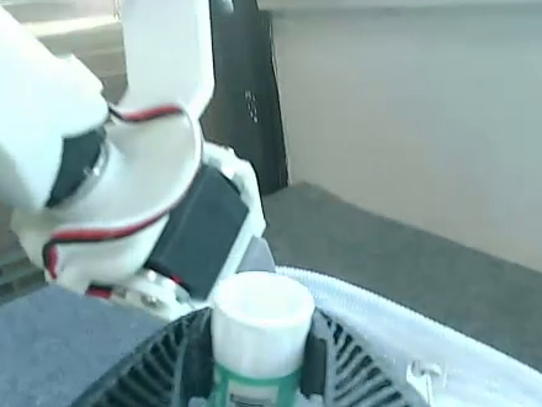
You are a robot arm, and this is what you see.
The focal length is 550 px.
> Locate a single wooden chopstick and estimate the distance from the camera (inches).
not visible
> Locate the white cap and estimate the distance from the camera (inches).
(262,326), 4.1 inches
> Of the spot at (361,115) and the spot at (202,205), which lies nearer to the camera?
the spot at (202,205)
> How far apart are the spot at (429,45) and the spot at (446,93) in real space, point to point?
roughly 1.9 inches
